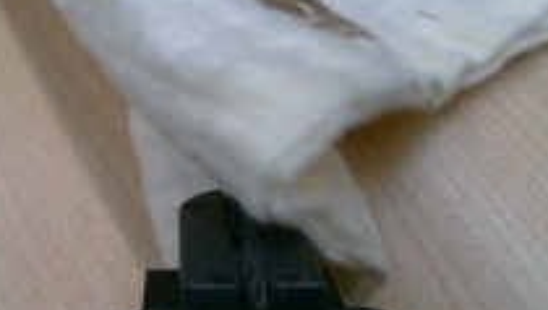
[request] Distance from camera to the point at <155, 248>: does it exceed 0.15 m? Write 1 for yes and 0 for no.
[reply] 0
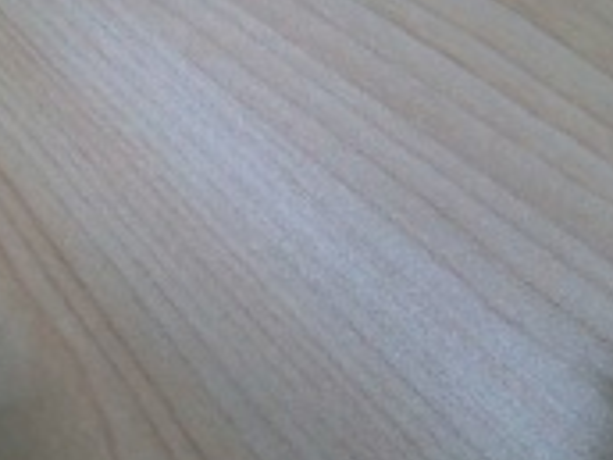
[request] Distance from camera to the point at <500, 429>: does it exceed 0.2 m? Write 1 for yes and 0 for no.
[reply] 0
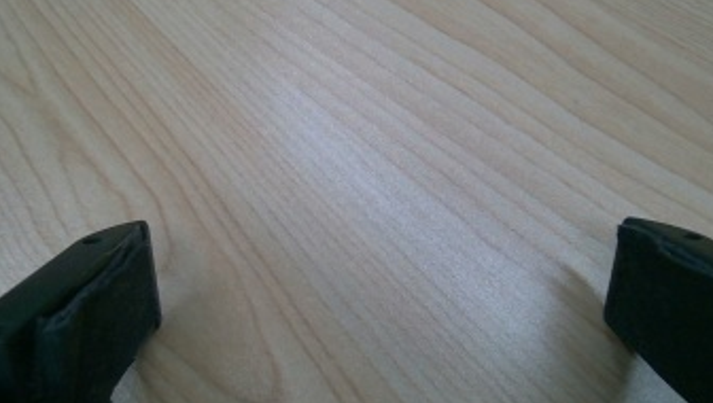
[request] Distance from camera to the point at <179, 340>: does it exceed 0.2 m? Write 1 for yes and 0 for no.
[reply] 0
